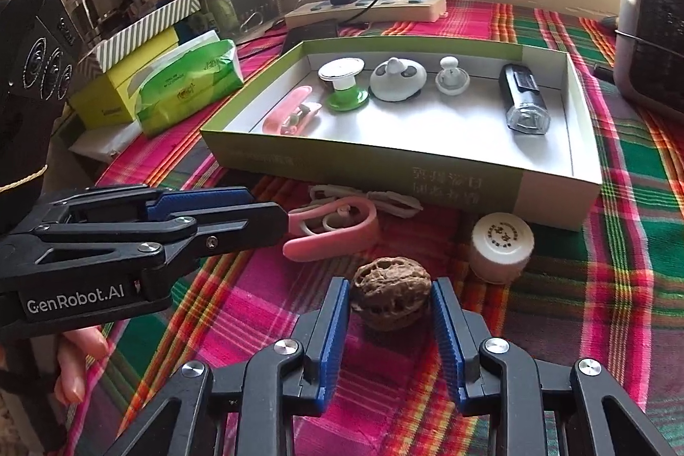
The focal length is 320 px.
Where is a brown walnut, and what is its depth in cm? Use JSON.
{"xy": [392, 291], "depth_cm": 10.8}
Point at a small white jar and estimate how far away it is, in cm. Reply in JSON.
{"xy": [501, 246], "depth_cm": 12.1}
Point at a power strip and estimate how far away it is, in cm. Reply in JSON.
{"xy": [406, 11], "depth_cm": 36.3}
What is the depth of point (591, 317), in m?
0.110
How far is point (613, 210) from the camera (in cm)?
14.2
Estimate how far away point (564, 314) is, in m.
0.114
